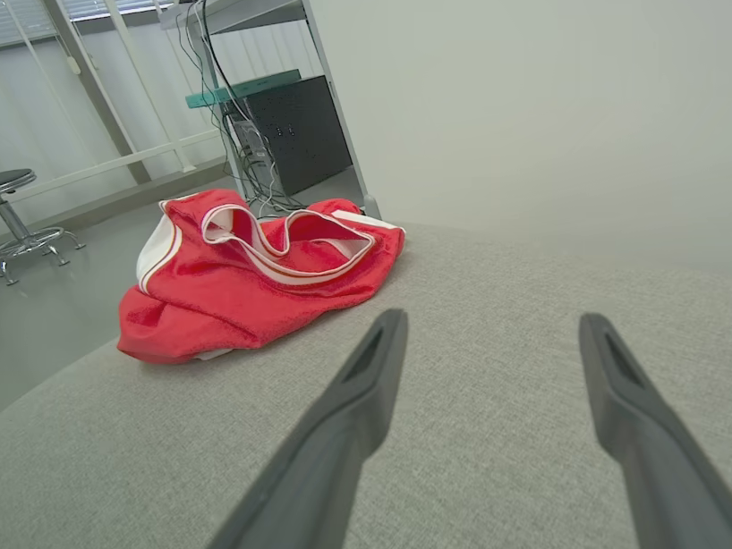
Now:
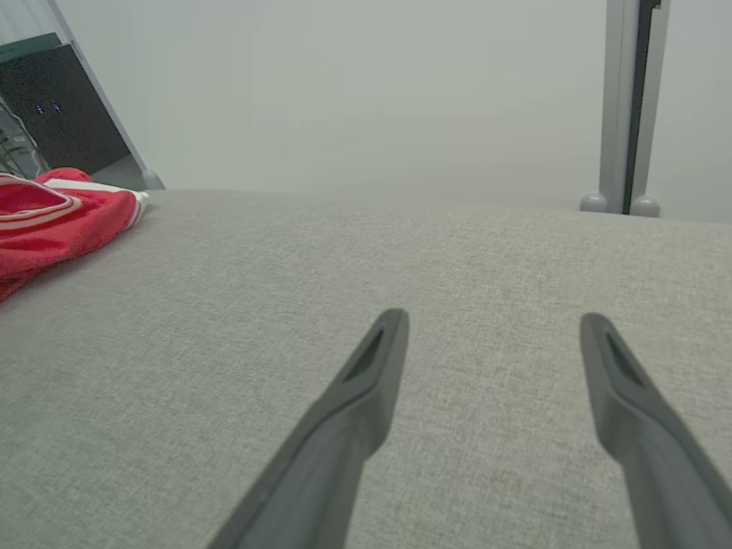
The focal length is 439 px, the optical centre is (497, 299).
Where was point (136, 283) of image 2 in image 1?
[419, 324]
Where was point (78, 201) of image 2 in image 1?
[373, 240]
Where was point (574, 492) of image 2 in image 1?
out of view
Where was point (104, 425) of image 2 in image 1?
[429, 484]
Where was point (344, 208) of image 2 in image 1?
[598, 269]
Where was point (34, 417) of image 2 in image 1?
hidden
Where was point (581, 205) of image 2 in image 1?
out of view
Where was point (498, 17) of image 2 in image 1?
out of view
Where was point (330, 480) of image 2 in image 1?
on the gripper
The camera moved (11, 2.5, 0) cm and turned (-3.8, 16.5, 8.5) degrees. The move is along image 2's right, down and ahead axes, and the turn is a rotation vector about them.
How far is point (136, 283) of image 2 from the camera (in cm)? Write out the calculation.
In image 1: (419, 324)
Lens distortion: too large to triangulate
Depth ≈ 31.1 cm
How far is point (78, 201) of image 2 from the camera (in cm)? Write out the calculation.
In image 1: (373, 240)
Lens distortion: too large to triangulate
Depth ≈ 35.5 cm
